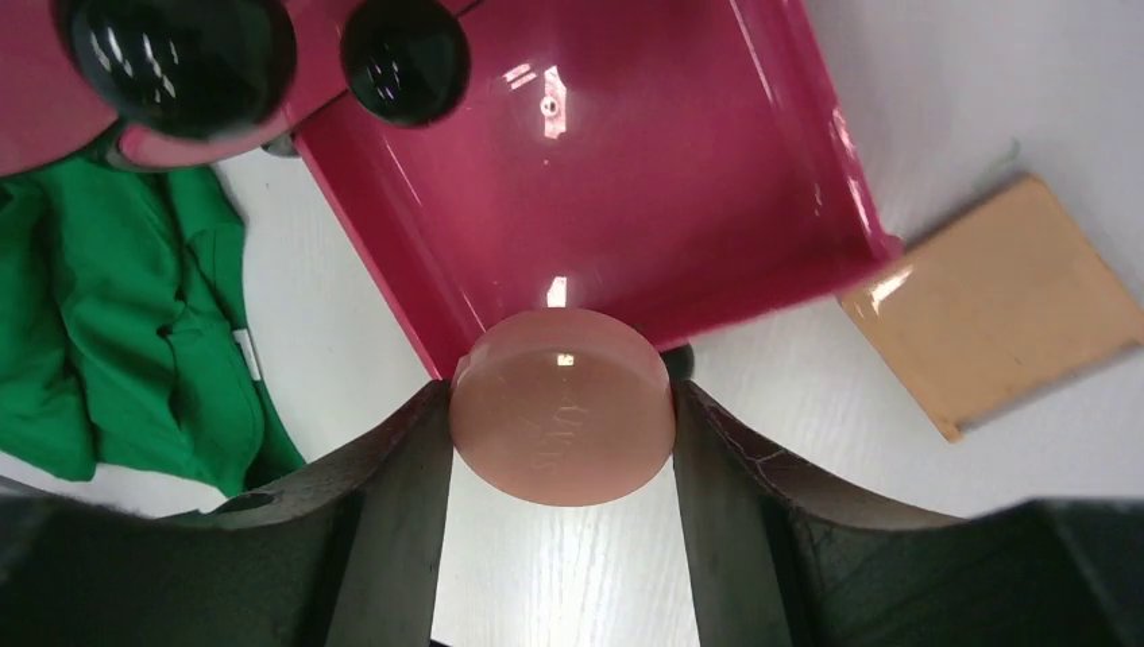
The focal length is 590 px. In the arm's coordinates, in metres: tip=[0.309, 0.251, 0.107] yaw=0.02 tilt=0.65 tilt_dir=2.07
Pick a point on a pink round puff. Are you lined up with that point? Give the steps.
Pink round puff: at (563, 405)
Where the gripper would land if it went straight down: (562, 391)
Gap right in the picture ≈ 0.005 m
Gap up in the picture ≈ 0.003 m
Picture right, in the arm's axes = (cos(yaw), sin(yaw)) = (cos(0.02), sin(0.02)) = (1.000, 0.020)
Picture up, in the arm's axes = (-sin(yaw), cos(yaw)) = (-0.020, 1.000)
Move = gap right × picture right + gap up × picture up = 0.005 × (1.000, 0.020) + 0.003 × (-0.020, 1.000) = (0.005, 0.003) m
Goal = tip + move = (0.309, 0.251) + (0.005, 0.003) = (0.314, 0.254) m
Distance to move = √(0.005² + 0.003²) = 0.006 m
Lined up (within 0.02 m)? 0.006 < 0.02, so yes
